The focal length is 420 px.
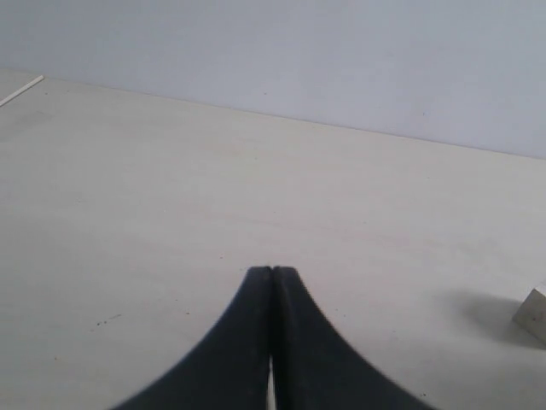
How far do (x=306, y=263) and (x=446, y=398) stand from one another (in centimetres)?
15.5

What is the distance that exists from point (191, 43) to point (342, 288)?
427mm

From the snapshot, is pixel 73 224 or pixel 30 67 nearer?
pixel 73 224

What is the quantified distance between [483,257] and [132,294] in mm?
358

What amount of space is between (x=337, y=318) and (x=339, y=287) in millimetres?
35

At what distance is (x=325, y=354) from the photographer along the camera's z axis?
2.92 inches

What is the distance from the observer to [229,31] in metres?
0.609

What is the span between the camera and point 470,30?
1.945 ft

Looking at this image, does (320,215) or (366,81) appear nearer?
(320,215)

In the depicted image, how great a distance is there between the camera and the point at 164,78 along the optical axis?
0.655m

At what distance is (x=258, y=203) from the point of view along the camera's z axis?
47.2 centimetres

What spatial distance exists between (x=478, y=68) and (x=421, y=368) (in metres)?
0.470

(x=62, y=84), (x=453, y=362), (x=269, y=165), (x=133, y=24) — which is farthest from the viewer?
(x=62, y=84)

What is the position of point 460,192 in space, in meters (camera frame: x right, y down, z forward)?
(0.252, 0.009, 0.564)

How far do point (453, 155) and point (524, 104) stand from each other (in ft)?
0.427

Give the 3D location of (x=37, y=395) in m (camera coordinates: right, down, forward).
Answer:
(-0.146, 0.131, 0.265)

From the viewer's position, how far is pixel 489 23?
23.09 inches

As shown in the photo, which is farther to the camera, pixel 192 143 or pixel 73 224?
pixel 192 143

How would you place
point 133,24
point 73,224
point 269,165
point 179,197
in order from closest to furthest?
1. point 73,224
2. point 179,197
3. point 269,165
4. point 133,24

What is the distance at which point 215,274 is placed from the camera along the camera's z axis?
1.220 ft

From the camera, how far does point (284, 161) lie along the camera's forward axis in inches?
22.10

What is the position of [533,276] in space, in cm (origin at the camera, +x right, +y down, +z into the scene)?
(27.2, 9.3, 44.0)

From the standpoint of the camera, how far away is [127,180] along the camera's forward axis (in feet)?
1.540
